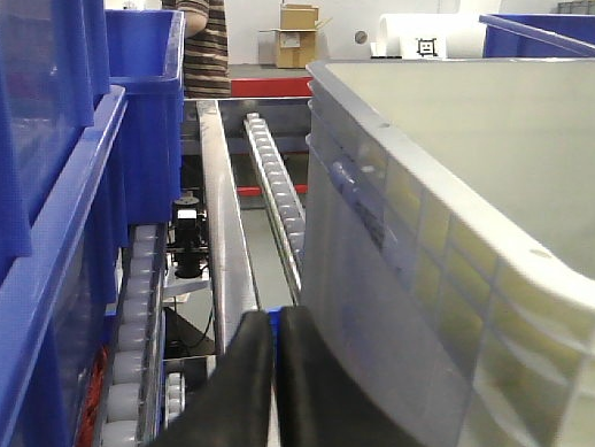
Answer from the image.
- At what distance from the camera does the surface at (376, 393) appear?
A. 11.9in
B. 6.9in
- A
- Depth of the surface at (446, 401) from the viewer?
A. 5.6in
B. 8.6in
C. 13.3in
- B
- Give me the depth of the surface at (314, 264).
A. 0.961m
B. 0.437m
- B
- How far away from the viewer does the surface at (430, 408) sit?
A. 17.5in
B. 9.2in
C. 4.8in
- B
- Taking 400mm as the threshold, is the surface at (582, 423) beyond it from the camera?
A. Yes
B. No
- B
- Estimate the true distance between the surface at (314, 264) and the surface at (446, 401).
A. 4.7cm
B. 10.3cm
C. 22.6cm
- C
